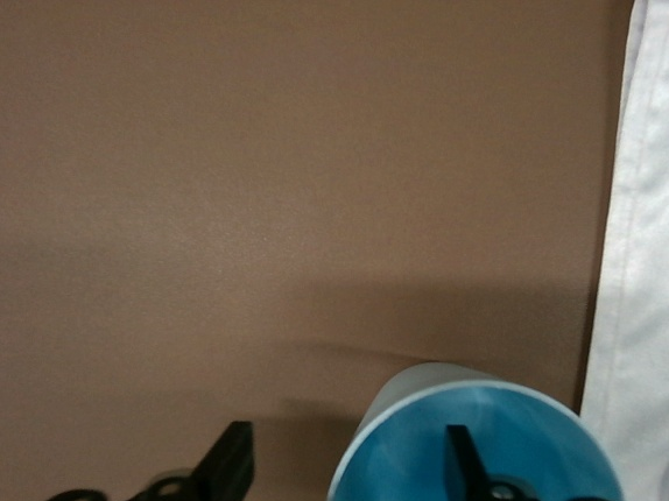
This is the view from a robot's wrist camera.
Operator check: the cloth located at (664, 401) left or right of TCP?
A) left
B) right
B
How far ahead of the fingertips is the cloth, measured along the gripper's pointing direction?
A) 0.113 m
B) 0.030 m
C) 0.047 m
D) 0.073 m
B
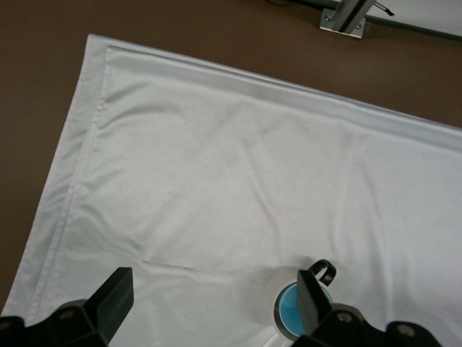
Operator check: the cloth located at (203, 175) left or right of TCP?
A) left
B) right
A
How far ahead of the fingertips is the cloth located at (203, 175), measured along the gripper's pointing direction?
A) 1.234 m
B) 2.391 m
C) 0.636 m
D) 0.328 m
D
